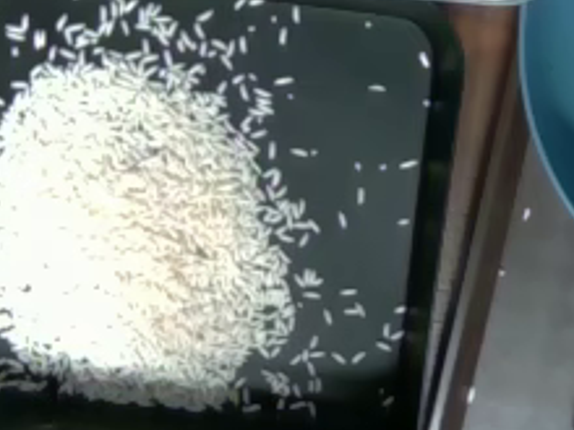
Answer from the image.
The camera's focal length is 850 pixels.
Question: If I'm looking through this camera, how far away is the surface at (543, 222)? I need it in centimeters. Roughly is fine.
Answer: 33

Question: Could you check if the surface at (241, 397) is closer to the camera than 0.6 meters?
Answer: yes

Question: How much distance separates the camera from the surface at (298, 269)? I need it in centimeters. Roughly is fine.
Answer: 35

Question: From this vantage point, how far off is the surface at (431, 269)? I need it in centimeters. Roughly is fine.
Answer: 34

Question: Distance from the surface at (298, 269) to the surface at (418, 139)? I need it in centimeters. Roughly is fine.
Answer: 7

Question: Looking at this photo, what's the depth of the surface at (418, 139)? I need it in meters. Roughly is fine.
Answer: 0.33

